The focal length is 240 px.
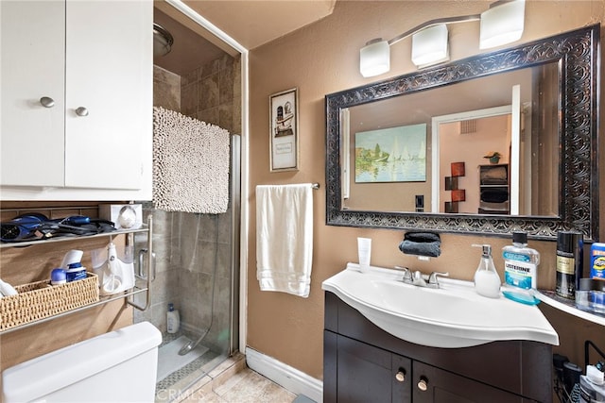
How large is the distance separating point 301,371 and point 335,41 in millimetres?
1902

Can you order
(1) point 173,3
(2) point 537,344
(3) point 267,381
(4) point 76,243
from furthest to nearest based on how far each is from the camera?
(3) point 267,381 > (1) point 173,3 > (4) point 76,243 > (2) point 537,344

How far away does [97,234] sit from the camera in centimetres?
91

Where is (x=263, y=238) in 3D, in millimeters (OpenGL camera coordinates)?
(-237, -223, -1465)

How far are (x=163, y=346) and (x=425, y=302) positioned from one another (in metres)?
1.73

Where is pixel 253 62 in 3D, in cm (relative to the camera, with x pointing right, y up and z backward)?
(-33, 96, -167)

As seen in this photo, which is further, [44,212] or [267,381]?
[267,381]

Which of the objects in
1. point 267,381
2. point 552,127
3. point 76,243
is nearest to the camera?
point 552,127

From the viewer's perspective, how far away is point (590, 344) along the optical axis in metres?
0.80

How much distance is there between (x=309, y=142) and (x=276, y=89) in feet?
1.46

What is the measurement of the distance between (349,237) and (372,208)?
0.20 metres

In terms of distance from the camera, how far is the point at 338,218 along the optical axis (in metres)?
1.32

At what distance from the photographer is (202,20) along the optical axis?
1401 millimetres

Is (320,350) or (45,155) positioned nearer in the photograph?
(45,155)

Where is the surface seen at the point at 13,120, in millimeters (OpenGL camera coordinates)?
(-846, 238, -711)

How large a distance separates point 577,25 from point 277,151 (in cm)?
135

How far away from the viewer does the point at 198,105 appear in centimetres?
190

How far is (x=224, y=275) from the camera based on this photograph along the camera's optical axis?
5.49ft

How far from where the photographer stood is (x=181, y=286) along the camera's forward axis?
1875 mm

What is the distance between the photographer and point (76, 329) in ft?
3.32

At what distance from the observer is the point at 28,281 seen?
91 centimetres

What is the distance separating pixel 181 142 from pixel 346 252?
3.49ft

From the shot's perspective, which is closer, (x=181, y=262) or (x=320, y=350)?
(x=320, y=350)
